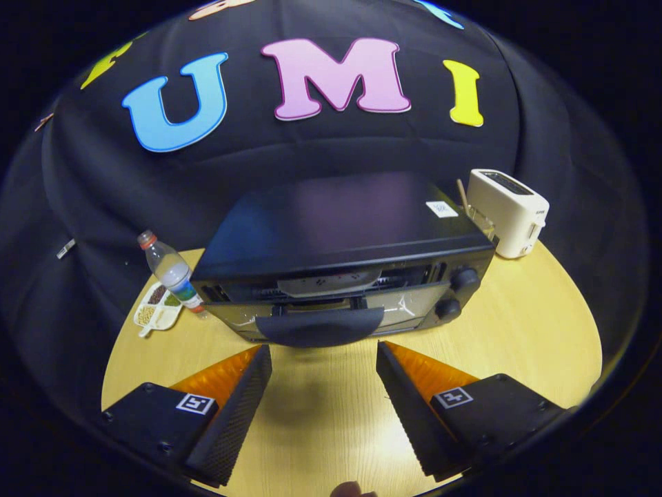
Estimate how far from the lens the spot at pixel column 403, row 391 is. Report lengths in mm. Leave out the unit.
86

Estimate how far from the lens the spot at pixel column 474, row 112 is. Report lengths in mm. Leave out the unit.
466

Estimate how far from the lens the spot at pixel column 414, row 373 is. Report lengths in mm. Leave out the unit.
96

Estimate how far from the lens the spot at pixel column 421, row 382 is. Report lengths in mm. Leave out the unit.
85

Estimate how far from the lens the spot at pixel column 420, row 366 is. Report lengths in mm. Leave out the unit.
102

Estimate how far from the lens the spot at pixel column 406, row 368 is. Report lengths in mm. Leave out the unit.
103

